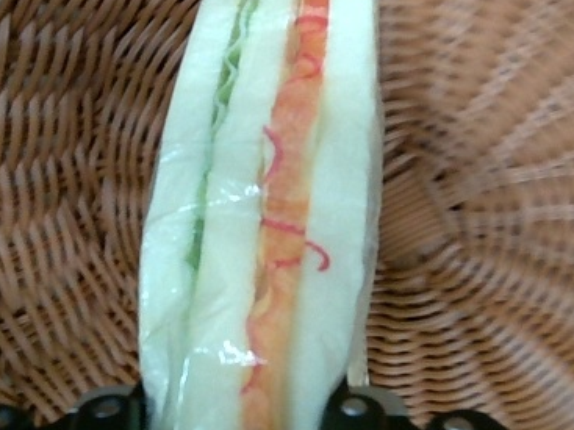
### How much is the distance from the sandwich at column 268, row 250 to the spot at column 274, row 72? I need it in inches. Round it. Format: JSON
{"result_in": 2}

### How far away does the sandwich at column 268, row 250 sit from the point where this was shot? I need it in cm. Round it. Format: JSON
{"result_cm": 13}

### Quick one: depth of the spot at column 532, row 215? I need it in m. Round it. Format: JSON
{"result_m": 0.20}

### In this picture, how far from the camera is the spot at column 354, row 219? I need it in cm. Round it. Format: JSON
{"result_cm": 13}

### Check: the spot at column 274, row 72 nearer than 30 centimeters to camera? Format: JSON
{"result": true}

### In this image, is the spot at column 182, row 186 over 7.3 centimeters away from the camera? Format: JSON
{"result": true}

